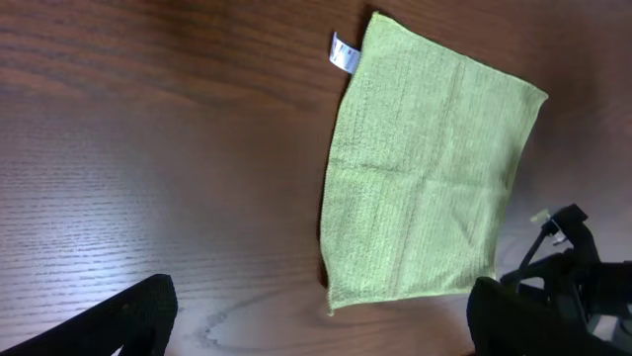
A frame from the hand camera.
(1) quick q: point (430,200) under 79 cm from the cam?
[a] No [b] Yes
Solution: [b] Yes
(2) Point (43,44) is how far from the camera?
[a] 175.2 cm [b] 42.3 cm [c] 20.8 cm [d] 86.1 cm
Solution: [c] 20.8 cm
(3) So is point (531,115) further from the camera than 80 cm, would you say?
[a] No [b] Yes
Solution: [a] No
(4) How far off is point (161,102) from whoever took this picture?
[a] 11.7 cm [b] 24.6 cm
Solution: [b] 24.6 cm
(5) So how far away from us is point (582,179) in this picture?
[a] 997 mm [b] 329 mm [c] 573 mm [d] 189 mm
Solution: [c] 573 mm
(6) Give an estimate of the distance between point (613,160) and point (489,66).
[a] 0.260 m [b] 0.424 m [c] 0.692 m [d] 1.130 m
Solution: [b] 0.424 m
